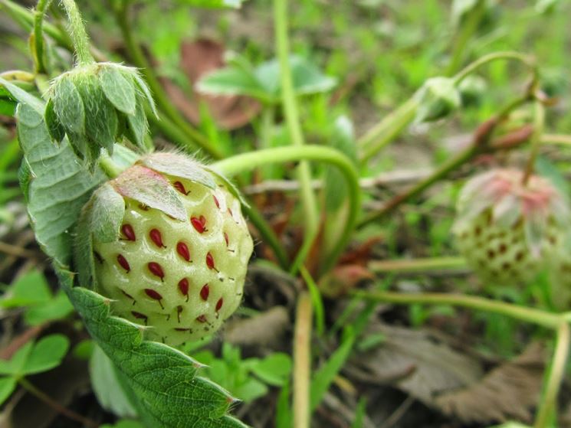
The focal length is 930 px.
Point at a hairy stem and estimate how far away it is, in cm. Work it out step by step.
Location: (467, 303)
Opposite edges: (350, 292), (562, 318)
Apparent size = √((562 − 350)² + (318 − 292)²) = 214 px
Actual size ≈ 3.5 cm
Depth = focal length × actual size / apparent size = 930 × 3.5 / 214 = 15.2 cm
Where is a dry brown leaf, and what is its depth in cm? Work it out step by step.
Location: (419, 364)
Opposite edges: (358, 354), (479, 379)
Apparent size = √((479 − 358)² + (379 − 354)²) = 124 px
Actual size ≈ 2.0 cm
Depth = focal length × actual size / apparent size = 930 × 2.0 / 124 = 15.0 cm
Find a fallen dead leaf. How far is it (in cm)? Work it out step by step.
Location: (500, 391)
Opposite edges: (447, 414), (544, 368)
Apparent size = √((544 − 447)² + (414 − 368)²) = 107 px
Actual size ≈ 1.7 cm
Depth = focal length × actual size / apparent size = 930 × 1.7 / 107 = 14.8 cm
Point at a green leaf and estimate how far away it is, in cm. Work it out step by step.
Location: (53, 184)
Opposite edges: (27, 103), (68, 261)
Apparent size = √((68 − 27)² + (261 − 103)²) = 163 px
Actual size ≈ 1.8 cm
Depth = focal length × actual size / apparent size = 930 × 1.8 / 163 = 10.3 cm
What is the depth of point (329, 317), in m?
0.160
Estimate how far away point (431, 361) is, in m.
0.155
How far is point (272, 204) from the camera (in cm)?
17.8
